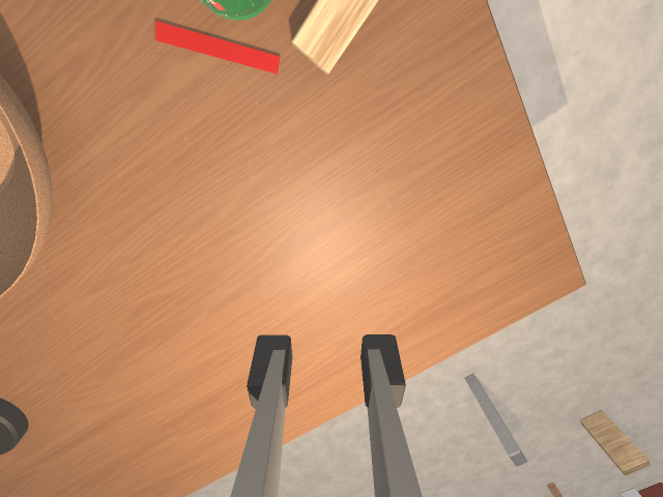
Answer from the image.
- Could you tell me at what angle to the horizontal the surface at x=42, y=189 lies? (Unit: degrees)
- 79 degrees
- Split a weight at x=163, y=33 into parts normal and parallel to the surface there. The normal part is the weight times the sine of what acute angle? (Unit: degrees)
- 90 degrees
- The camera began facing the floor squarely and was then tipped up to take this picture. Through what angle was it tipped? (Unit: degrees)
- 26 degrees
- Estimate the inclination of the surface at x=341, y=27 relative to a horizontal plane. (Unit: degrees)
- 0 degrees
